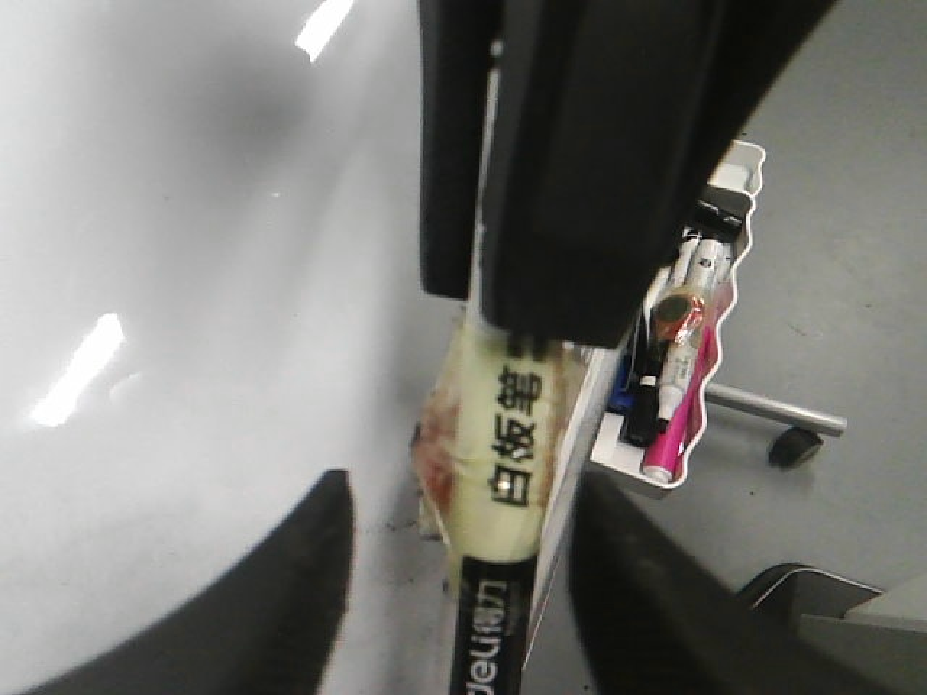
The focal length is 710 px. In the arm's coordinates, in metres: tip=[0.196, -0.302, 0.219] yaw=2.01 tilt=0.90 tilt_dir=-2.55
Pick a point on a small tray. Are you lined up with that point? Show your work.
Small tray: pixel (681, 393)
Where the gripper would land if it went straight down: (462, 521)
Offset right in the image ≈ 0.080 m
Offset up in the image ≈ 0.132 m
Image right, in the arm's axes = (cos(yaw), sin(yaw)) = (cos(2.01), sin(2.01)) = (-0.425, 0.905)
Image up, in the arm's axes = (-sin(yaw), cos(yaw)) = (-0.905, -0.425)
Move = offset right × image right + offset up × image up = 0.080 × (-0.425, 0.905) + 0.132 × (-0.905, -0.425) = (-0.153, 0.016) m
Target = tip + move = (0.196, -0.302) + (-0.153, 0.016) = (0.043, -0.286) m
Distance to move = √((-0.153)² + 0.016²) = 0.154 m
Lined up (within 0.02 m)? 0.154 ≥ 0.02, so no
